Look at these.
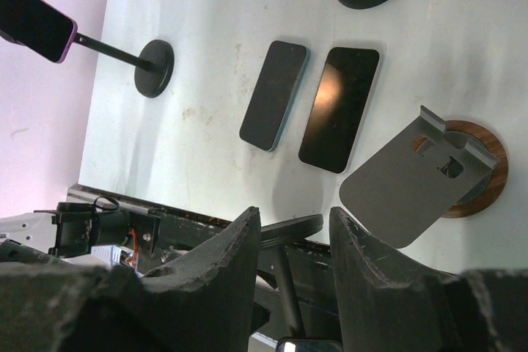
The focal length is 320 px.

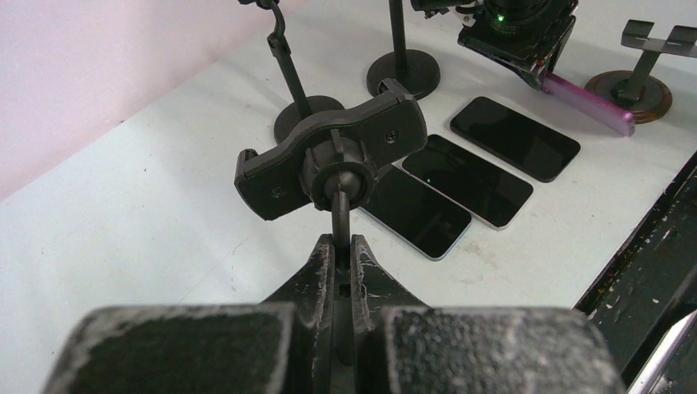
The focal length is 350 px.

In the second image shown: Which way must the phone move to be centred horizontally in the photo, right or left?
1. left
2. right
1. left

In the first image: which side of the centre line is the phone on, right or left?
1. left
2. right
2. right

